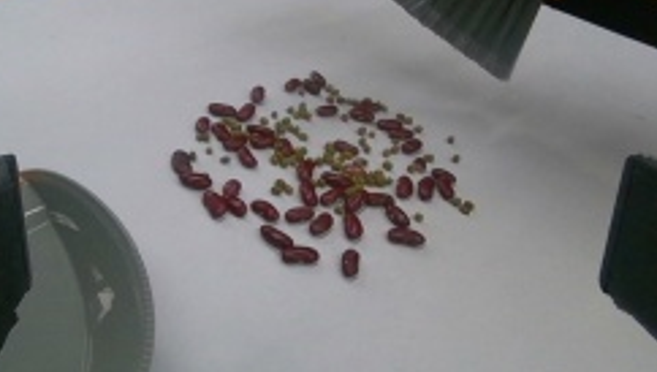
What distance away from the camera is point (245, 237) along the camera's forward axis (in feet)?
0.870

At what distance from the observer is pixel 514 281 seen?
286mm

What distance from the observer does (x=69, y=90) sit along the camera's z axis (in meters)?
0.320

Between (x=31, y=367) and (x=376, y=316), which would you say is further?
(x=376, y=316)

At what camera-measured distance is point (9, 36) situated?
0.349m

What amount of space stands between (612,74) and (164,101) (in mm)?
371

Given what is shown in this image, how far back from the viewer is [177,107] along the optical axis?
33.1 centimetres

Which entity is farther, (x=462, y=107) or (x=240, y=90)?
(x=462, y=107)

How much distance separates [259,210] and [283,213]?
1.3 centimetres

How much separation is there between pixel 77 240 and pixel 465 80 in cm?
30.9

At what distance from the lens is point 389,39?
1.537 feet

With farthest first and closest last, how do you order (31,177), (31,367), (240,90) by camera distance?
(240,90), (31,177), (31,367)

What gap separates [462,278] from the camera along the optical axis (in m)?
0.279

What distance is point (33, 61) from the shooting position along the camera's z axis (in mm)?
334

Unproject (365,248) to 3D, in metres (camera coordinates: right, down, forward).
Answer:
(0.016, 0.029, 0.279)

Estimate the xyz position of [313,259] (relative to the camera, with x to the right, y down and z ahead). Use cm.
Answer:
(-0.7, 3.2, 26.1)

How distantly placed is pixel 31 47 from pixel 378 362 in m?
0.280

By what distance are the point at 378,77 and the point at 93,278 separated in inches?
10.18

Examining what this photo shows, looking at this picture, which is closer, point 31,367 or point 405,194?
point 31,367

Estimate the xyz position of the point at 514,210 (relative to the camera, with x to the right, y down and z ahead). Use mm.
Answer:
(97, 13, 329)

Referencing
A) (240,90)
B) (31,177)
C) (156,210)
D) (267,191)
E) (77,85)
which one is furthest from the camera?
(240,90)

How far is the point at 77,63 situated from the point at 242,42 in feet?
0.387

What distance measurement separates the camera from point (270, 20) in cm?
44.9
